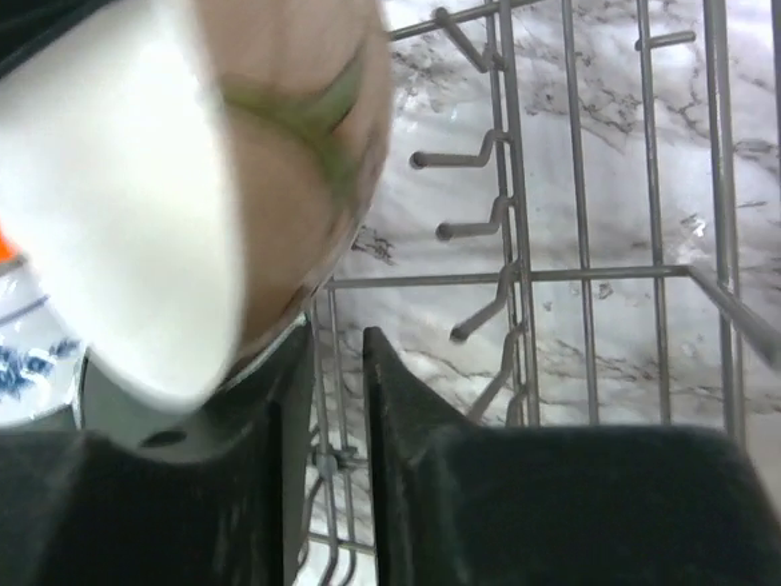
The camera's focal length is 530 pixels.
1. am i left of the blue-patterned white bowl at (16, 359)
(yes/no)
no
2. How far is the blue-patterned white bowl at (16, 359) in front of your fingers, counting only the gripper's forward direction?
4.0 centimeters
